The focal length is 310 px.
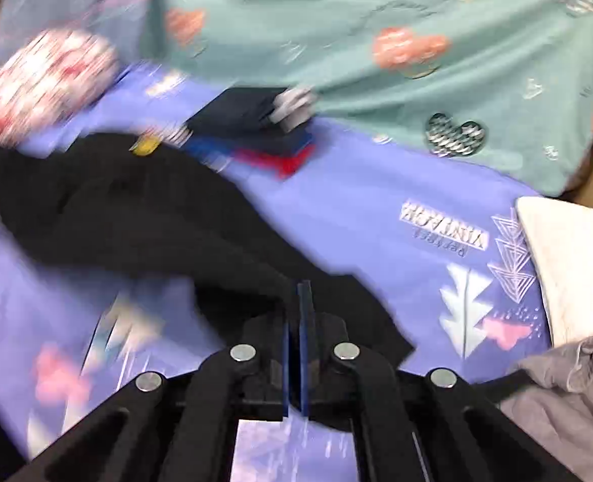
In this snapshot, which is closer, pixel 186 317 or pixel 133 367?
pixel 133 367

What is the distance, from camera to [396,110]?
62.4 centimetres

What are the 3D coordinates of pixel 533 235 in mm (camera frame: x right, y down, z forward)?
(435, 2, 453)

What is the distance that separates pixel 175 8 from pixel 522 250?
1003 mm

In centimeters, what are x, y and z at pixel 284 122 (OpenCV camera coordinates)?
(-2.0, -19.7, 49.4)

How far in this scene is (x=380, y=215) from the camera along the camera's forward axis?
19.35 inches

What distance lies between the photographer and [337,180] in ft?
1.759

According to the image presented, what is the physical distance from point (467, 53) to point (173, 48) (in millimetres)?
780

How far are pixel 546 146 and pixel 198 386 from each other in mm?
801

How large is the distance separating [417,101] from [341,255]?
413 mm

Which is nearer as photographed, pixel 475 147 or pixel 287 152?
pixel 287 152

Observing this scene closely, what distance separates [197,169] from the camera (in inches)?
19.92

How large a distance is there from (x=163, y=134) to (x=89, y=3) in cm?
71.5

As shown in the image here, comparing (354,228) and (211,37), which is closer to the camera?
(354,228)

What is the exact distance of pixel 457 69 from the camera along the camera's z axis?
52.2cm

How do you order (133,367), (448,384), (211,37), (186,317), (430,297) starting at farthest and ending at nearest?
(211,37)
(430,297)
(186,317)
(133,367)
(448,384)

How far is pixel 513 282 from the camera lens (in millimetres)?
423

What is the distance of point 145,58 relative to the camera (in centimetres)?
73.6

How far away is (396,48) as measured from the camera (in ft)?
1.744

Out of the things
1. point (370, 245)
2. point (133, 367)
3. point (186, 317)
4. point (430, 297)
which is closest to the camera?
point (133, 367)

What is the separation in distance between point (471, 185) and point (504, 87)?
0.245m

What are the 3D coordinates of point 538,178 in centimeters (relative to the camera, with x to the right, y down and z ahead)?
(58.6, -13.5, 57.7)

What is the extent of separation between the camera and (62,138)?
57.5 cm
